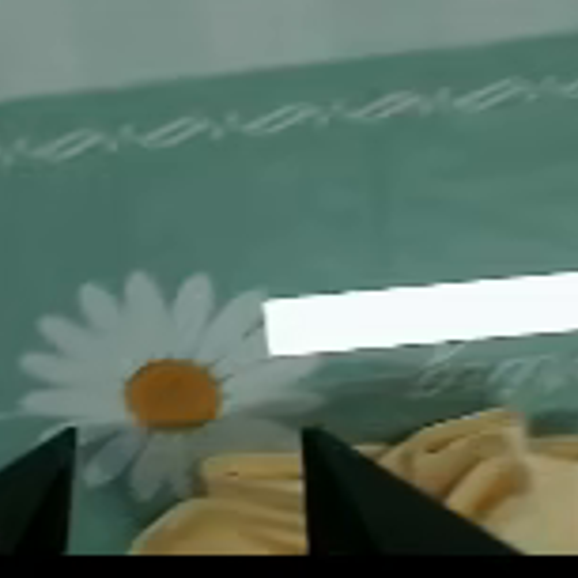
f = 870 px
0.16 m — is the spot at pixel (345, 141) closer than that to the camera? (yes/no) no
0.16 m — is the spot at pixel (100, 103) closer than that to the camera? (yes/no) no
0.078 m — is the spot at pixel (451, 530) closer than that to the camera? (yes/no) no
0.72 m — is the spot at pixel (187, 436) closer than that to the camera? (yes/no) yes
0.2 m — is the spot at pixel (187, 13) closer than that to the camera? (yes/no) no
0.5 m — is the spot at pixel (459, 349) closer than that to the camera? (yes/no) yes
